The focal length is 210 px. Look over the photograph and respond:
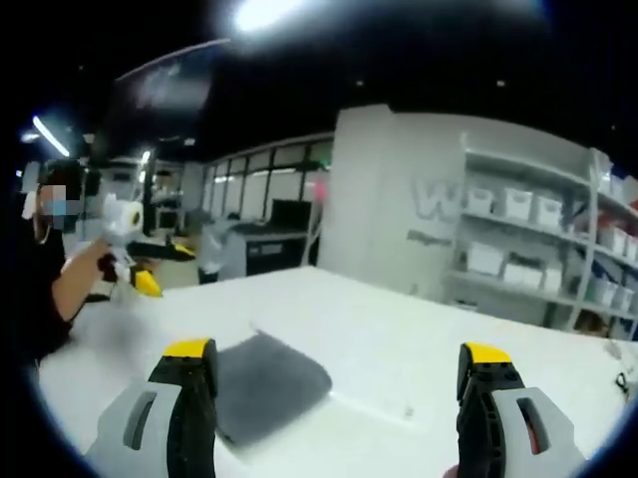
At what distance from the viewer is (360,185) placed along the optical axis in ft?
8.723

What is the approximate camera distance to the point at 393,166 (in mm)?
2508

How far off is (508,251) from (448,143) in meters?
1.505

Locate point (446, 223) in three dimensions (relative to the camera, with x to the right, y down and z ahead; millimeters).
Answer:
(1351, -300, 2245)

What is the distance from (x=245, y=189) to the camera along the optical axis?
4613 millimetres

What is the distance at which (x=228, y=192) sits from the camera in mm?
4944

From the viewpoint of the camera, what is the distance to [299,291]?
0.750 m

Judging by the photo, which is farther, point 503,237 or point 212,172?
point 212,172

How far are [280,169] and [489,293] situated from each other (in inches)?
165.07

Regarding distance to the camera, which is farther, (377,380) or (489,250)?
(489,250)

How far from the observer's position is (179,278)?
2.196 m

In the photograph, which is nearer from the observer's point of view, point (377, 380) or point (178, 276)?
point (377, 380)

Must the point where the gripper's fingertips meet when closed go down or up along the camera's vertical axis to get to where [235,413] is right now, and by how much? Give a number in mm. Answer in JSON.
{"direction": "down", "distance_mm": 145}

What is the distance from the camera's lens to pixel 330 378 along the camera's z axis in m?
0.308

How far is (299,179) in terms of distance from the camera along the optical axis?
383.3 cm

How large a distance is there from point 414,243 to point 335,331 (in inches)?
87.11

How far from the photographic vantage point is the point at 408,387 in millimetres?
316

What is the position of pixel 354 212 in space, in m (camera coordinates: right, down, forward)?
(0.290, -0.472, 2.722)

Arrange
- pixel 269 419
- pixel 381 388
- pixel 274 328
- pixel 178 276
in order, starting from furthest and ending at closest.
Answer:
pixel 178 276 > pixel 274 328 > pixel 381 388 > pixel 269 419

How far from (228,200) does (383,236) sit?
4199mm

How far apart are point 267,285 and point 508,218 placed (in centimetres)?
187.5

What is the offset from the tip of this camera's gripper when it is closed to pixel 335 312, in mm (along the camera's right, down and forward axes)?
(-1, 137, 496)

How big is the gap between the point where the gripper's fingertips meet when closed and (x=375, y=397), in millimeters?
268

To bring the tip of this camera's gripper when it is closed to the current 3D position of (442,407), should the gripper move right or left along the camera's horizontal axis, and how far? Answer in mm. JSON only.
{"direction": "right", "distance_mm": 181}

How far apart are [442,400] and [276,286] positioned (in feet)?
2.138

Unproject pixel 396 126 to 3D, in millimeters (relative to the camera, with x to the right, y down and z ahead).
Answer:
(864, -1644, 2422)

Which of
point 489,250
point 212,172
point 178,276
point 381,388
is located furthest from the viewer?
point 212,172
